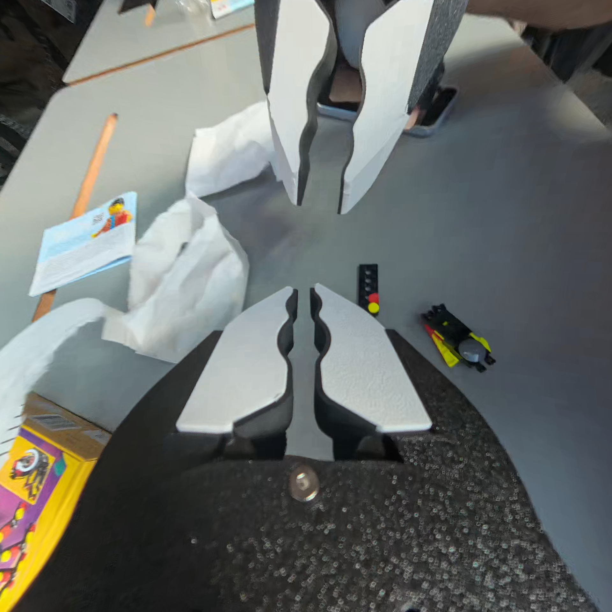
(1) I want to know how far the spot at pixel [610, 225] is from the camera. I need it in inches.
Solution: 7.9
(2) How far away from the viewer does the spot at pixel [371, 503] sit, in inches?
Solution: 1.8
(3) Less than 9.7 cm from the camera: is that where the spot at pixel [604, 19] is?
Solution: No.
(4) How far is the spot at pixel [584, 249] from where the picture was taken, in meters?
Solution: 0.199
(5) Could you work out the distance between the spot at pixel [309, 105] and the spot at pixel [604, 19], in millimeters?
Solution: 302
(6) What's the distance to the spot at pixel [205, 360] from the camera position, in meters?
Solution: 0.083
